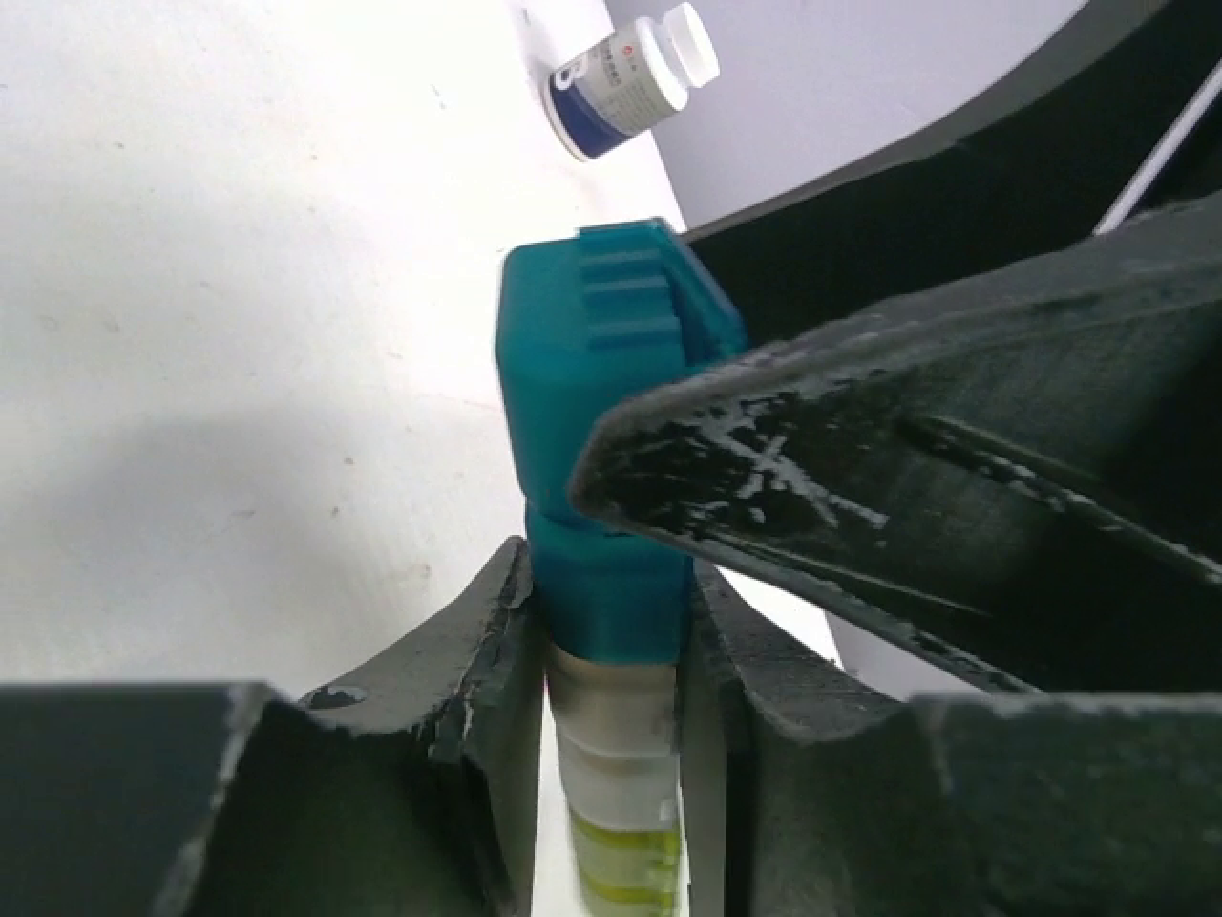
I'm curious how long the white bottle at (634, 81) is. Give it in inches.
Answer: 3.6 inches
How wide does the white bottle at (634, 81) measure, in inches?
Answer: 1.9 inches
